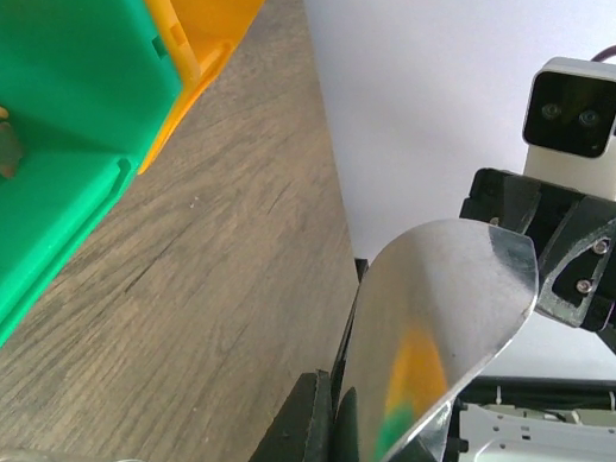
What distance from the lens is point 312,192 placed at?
1.799 feet

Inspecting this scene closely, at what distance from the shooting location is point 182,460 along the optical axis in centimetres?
29.3

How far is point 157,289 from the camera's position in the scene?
281 mm

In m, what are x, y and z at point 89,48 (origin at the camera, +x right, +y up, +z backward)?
(-0.075, 0.063, -0.165)

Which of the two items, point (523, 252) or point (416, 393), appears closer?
point (416, 393)

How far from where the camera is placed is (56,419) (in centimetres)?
21.1

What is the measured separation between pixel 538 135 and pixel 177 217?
218 mm

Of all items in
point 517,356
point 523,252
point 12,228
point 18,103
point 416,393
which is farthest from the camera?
point 517,356

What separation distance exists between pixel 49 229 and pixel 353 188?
0.583m

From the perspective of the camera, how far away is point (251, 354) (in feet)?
1.264

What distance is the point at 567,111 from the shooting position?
0.223m

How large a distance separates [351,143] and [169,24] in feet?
1.747

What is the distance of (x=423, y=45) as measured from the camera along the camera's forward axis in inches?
23.25

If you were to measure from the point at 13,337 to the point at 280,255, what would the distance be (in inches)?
10.77

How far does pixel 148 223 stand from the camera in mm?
276

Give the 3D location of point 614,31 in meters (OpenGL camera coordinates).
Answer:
(0.364, 0.237, -0.524)

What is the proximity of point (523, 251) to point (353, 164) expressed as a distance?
0.619 metres

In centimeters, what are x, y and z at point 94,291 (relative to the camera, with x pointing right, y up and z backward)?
(-10.5, -3.0, -23.5)

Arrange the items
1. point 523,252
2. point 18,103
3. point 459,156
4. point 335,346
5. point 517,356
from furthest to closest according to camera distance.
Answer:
1. point 517,356
2. point 459,156
3. point 335,346
4. point 18,103
5. point 523,252

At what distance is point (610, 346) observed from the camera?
33.6cm

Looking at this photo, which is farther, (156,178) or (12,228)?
(156,178)

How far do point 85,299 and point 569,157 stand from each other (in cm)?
25.5

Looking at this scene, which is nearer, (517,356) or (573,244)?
(573,244)
